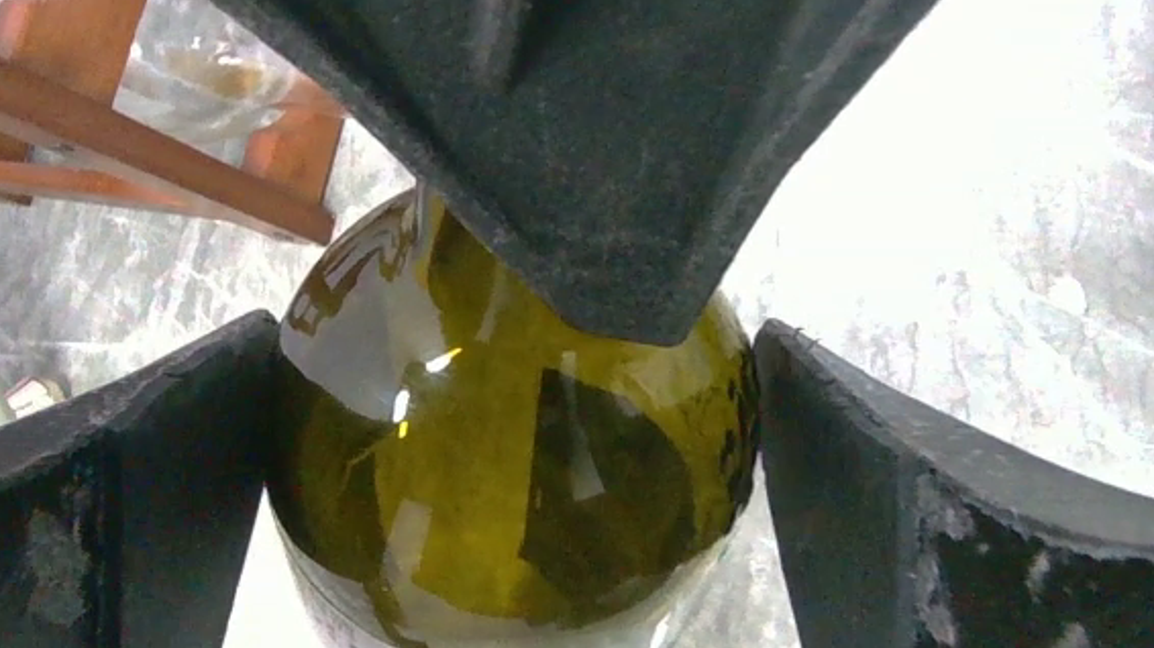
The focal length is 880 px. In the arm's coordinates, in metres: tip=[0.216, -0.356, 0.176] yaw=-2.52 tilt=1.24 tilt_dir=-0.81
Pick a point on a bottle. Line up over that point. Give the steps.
Bottle: at (508, 473)
Where the gripper would land: (516, 332)
Gap right in the picture ≈ 0.016 m
Gap up in the picture ≈ -0.025 m
Picture right, in the arm's axes = (cos(yaw), sin(yaw)) = (cos(-2.52), sin(-2.52)) = (-0.813, -0.582)
Picture up, in the arm's axes = (-sin(yaw), cos(yaw)) = (0.582, -0.813)
Move = gap right · picture right + gap up · picture up = 0.016 · (-0.813, -0.582) + (-0.025) · (0.582, -0.813) = (-0.028, 0.011) m
Goal = tip + move = (0.216, -0.356) + (-0.028, 0.011) = (0.188, -0.345) m
Distance to move = √((-0.028)² + 0.011²) = 0.030 m
Lined up before the move (within 0.02 m)? 0.030 ≥ 0.02, so no
